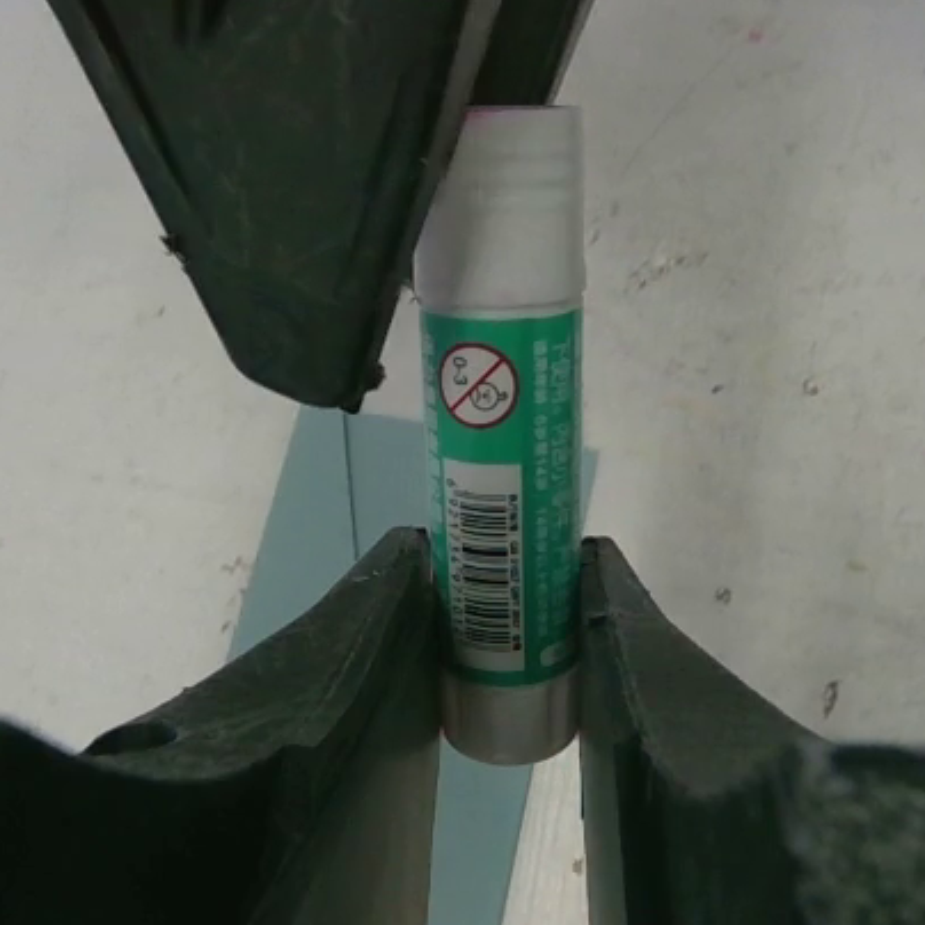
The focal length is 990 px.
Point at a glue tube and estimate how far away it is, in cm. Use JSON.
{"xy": [495, 259], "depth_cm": 10.7}
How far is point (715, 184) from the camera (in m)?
0.369
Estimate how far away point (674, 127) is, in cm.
38.0
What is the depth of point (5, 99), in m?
0.435
